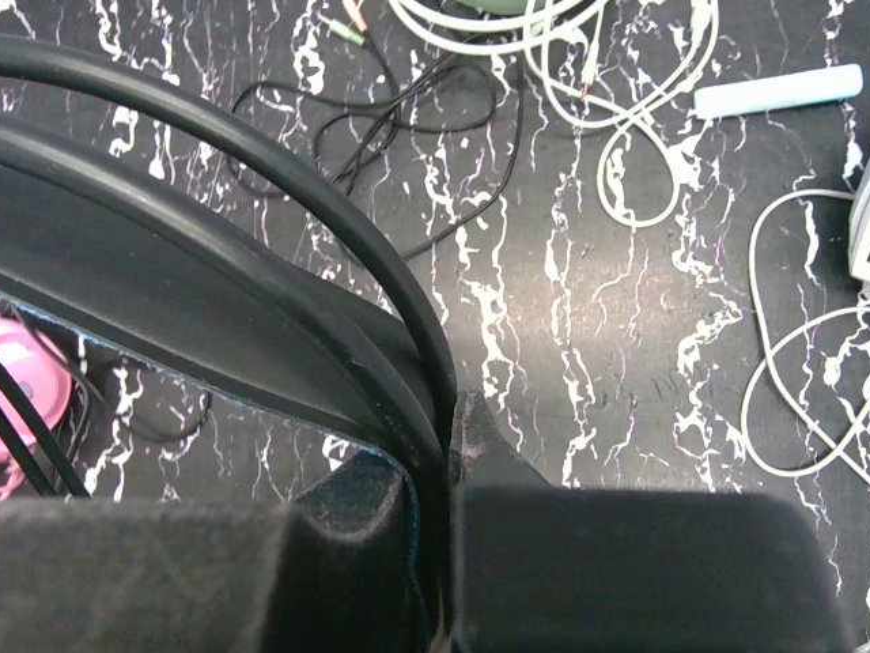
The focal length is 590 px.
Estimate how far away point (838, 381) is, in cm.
43.9
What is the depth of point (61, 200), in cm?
8.7
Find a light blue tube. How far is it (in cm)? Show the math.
Location: (824, 85)
Edge pixels: (694, 105), (862, 79)
Size in the image = sqrt((862 - 694)**2 + (105 - 79)**2) = 170 px
True size ~ 12.0 cm
Depth = focal length * true size / size in the image = 590 * 12.0 / 170 = 41.6 cm
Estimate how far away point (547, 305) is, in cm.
46.6
